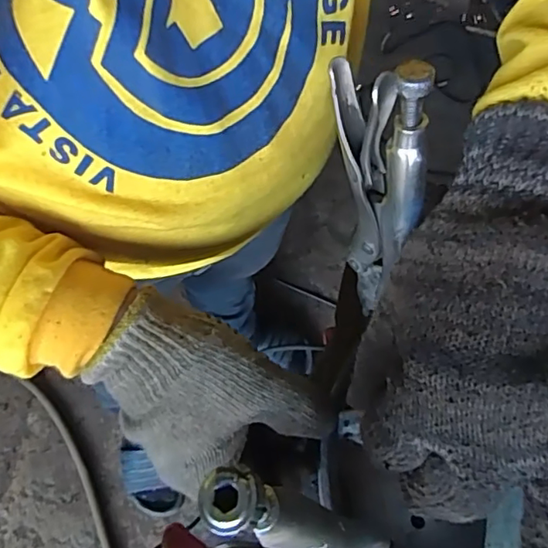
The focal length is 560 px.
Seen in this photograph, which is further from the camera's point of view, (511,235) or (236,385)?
(236,385)

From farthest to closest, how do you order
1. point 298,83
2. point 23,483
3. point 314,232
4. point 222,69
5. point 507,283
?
point 314,232 > point 23,483 > point 298,83 > point 222,69 > point 507,283

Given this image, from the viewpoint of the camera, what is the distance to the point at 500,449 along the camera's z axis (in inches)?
7.85

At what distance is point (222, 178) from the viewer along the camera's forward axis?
278 mm

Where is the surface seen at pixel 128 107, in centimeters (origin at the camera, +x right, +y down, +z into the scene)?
(-6.3, -7.2, 23.7)

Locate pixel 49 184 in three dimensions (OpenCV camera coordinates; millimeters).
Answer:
(-106, -42, 259)

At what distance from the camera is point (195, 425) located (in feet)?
0.89

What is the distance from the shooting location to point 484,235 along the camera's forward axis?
0.20 m

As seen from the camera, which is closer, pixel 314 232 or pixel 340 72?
pixel 340 72

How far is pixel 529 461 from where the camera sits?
199 mm

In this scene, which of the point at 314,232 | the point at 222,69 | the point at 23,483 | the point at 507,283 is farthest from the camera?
the point at 314,232

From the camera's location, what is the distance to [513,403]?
193mm

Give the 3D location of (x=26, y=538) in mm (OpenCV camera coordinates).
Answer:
(-462, 493, 1036)

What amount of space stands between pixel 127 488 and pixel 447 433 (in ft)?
3.19

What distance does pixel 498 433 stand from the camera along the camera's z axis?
198 millimetres

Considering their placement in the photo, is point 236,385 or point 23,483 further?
point 23,483

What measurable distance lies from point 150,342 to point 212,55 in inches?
5.42

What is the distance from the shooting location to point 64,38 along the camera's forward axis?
8.38 inches

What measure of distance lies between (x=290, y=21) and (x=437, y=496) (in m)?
0.21

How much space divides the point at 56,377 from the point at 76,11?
1082 millimetres

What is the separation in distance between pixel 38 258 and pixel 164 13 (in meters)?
0.13

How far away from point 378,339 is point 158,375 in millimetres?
108

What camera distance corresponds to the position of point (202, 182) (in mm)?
273
